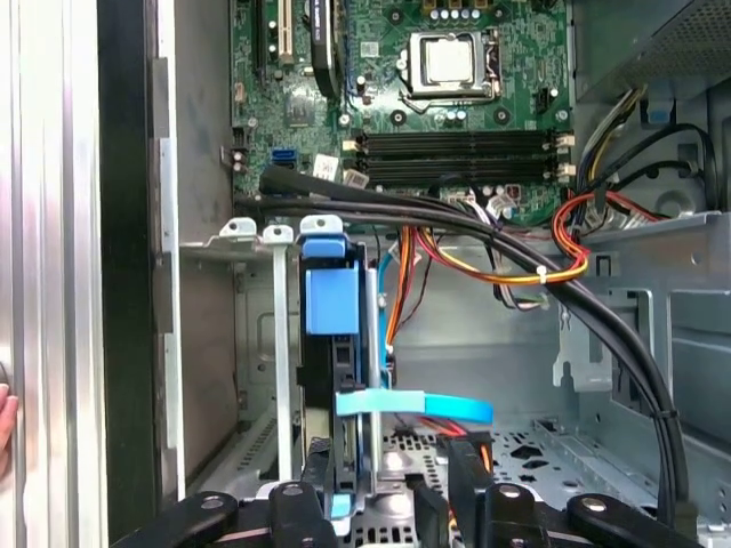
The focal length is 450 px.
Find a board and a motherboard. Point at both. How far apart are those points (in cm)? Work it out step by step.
Board: pixel (288, 113), depth ~ 32.7 cm
Motherboard: pixel (438, 97), depth ~ 32.5 cm
Offset across the image ~ 10.9 cm
Depth offset = 32.7 - 32.5 = 0.2 cm
Distance = sqrt(offset across the image**2 + depth offset**2) = sqrt(10.9**2 + 0.2**2) = 10.9 cm
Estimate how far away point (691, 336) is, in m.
0.274
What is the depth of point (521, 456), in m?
0.286
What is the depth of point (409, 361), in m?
0.340
